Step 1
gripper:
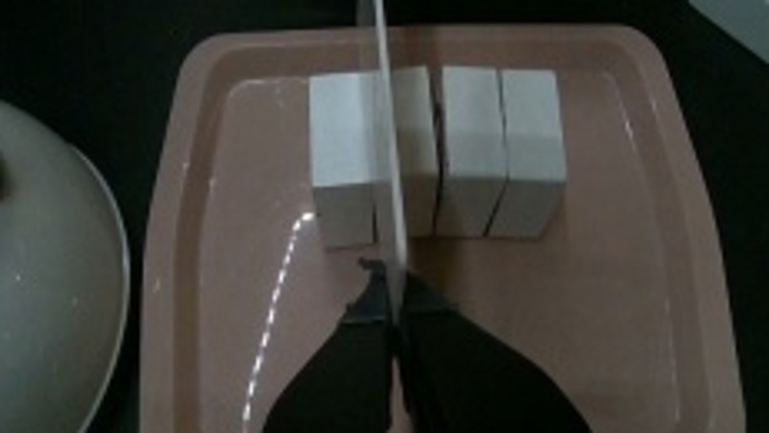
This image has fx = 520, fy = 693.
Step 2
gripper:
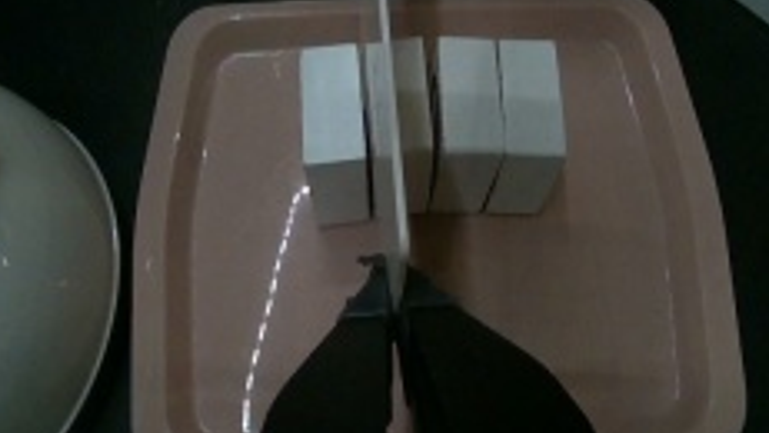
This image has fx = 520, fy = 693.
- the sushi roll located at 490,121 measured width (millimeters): 20
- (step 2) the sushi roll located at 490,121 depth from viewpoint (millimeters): 171
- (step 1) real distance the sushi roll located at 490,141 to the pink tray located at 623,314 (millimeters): 76
